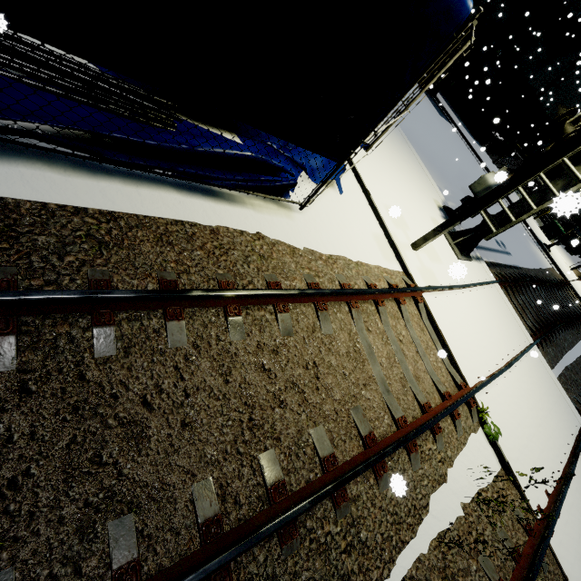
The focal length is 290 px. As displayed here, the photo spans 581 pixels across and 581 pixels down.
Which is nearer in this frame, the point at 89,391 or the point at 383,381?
the point at 89,391

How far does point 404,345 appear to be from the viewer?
5.05 metres

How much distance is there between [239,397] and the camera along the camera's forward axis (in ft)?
9.39

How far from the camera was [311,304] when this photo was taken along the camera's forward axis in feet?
13.4

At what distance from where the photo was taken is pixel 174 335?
2748 mm

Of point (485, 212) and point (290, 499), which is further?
point (485, 212)

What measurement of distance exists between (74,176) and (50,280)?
1.37 metres

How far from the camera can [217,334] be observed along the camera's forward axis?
3.03 metres

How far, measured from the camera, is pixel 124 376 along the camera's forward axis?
2.38m

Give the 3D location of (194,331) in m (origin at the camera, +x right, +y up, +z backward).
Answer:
(-0.96, -0.41, -2.90)

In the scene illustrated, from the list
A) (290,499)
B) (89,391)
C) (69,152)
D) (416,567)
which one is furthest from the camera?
(416,567)

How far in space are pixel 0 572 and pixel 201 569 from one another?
111 centimetres

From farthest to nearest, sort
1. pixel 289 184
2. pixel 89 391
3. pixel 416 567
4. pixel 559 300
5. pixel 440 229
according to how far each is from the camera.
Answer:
pixel 559 300 > pixel 440 229 > pixel 289 184 > pixel 416 567 > pixel 89 391

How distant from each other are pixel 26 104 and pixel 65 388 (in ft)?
9.94

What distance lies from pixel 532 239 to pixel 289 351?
24506mm

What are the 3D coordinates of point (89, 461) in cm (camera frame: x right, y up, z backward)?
(-140, -119, -203)

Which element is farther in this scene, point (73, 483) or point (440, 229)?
point (440, 229)

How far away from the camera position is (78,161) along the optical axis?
126 inches

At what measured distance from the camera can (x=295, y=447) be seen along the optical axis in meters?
2.96

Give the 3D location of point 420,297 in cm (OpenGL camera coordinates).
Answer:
(271, -14, -604)

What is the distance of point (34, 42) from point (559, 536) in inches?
409

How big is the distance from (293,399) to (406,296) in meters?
3.54

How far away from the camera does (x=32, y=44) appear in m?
3.38
